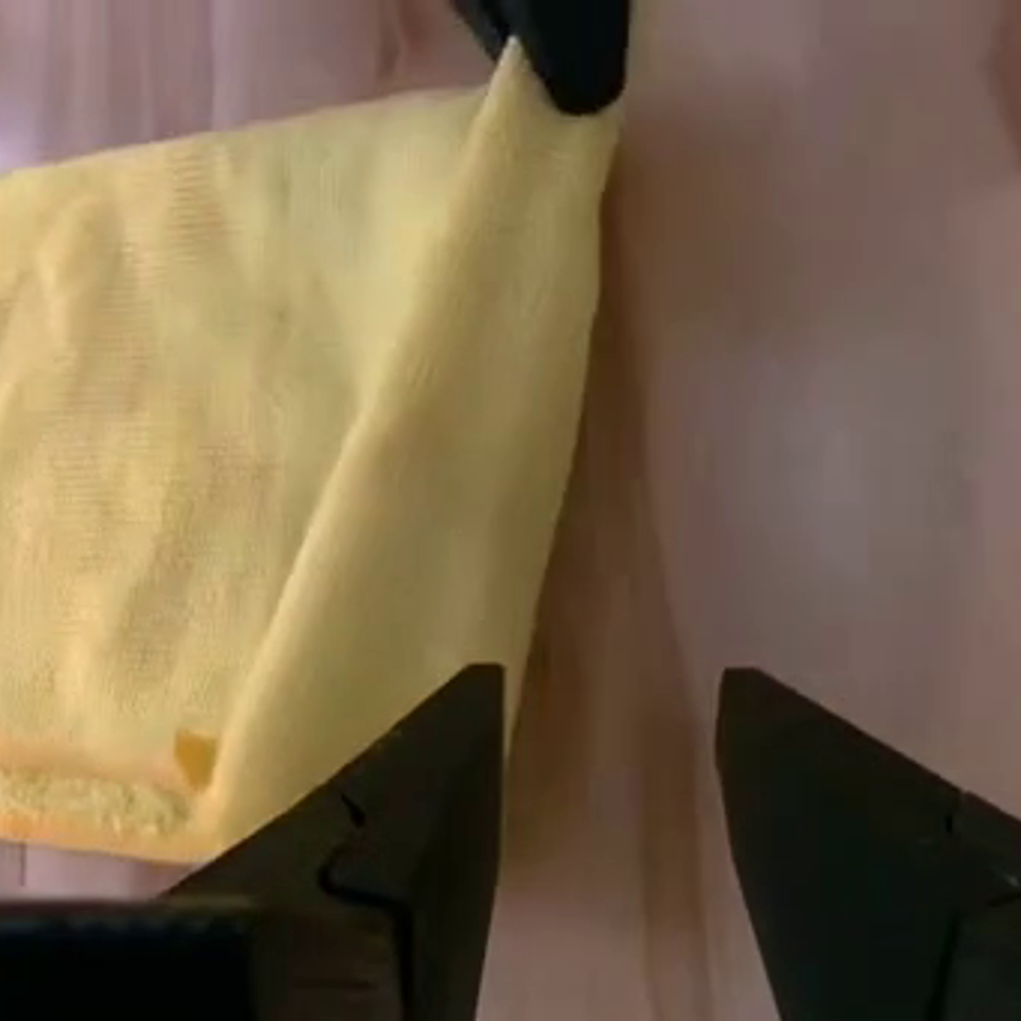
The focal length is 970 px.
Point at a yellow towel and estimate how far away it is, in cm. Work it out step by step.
Pixel: (151, 528)
Endpoints: (97, 847), (201, 139)
Span in pixels = √((201 - 97)² + (847 - 139)²) = 716 px
Actual span ≈ 14.4 cm
Depth = focal length × actual span / span in pixels = 970 × 14.4 / 716 = 19.5 cm
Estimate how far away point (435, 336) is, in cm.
15.2
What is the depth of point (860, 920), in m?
0.072
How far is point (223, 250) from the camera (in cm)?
19.7
